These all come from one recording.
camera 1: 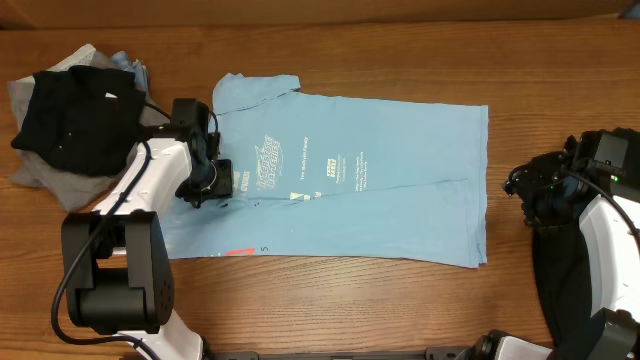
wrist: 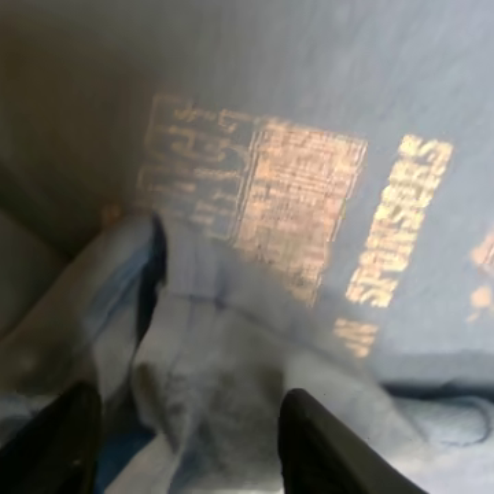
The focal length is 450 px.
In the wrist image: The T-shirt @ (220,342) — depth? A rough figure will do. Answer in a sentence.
The camera depth at the T-shirt @ (220,342) is 102 millimetres.
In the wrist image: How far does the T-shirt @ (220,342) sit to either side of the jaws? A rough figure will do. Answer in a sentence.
Compared with the fingertips, the T-shirt @ (220,342) sits off to the side by 7 millimetres right.
